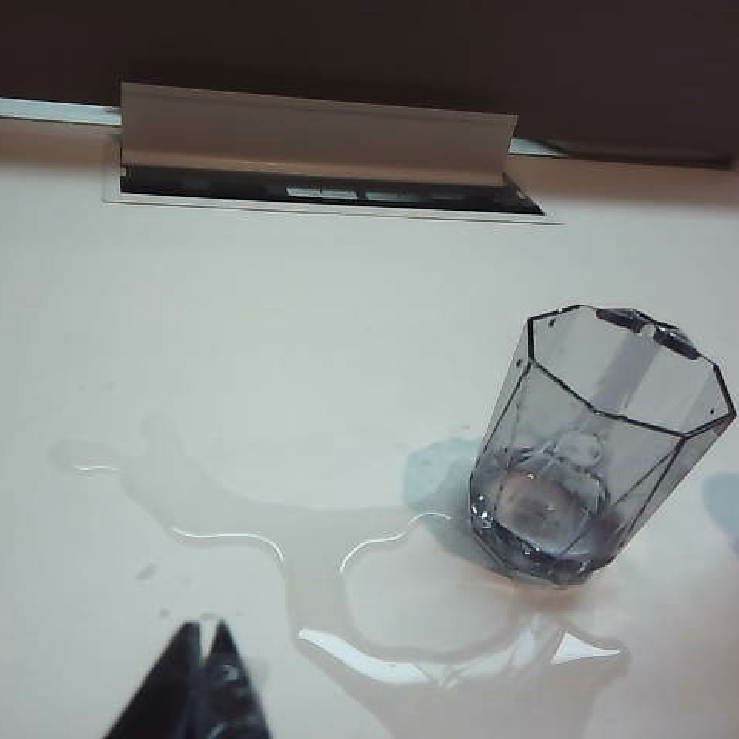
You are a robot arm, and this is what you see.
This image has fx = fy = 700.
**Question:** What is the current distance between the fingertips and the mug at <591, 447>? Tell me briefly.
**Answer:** I'd put it at 0.207 m.

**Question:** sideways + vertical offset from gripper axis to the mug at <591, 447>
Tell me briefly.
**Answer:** You'd move 0.125 m right and 0.070 m down.

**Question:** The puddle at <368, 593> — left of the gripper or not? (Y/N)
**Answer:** N

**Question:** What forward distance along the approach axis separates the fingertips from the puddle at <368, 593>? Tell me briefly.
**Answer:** Around 0.151 m to go.

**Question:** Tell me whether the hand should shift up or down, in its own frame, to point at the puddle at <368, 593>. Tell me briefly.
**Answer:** Move down.

